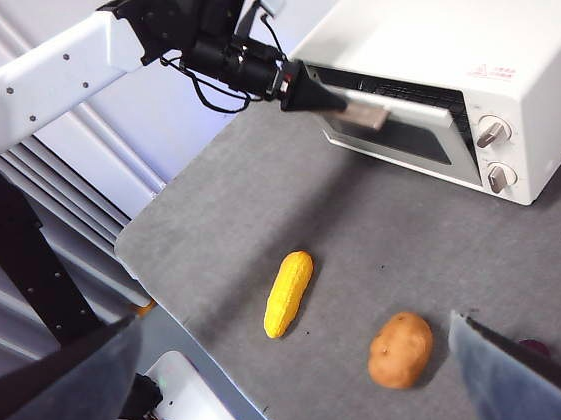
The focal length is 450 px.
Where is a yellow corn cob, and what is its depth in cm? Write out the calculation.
Position in the image: (288, 293)
Opposite edges: (271, 288), (301, 299)
Span in the image = √((301 - 271)² + (299 - 288)²) = 32 px
Physical span ≈ 4.6 cm
Depth = focal length · physical span / span in the image = 450 · 4.6 / 32 = 64.7 cm
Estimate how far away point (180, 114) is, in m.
1.579
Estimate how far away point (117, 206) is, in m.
1.581
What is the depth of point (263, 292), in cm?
69.6
